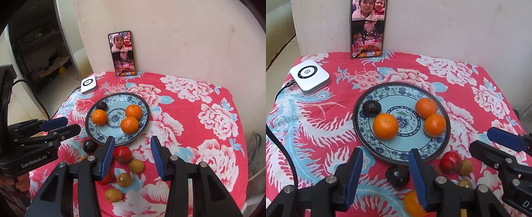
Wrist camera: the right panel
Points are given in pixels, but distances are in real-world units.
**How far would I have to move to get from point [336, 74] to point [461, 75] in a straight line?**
31.0 centimetres

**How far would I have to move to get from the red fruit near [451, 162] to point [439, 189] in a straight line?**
10.6 centimetres

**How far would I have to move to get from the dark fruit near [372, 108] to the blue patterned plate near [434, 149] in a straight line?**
10.6 centimetres

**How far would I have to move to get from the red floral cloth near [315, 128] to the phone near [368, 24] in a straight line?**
23.0 centimetres

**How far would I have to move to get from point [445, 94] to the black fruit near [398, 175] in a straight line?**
20.0 centimetres

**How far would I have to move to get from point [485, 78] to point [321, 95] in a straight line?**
44.5 centimetres

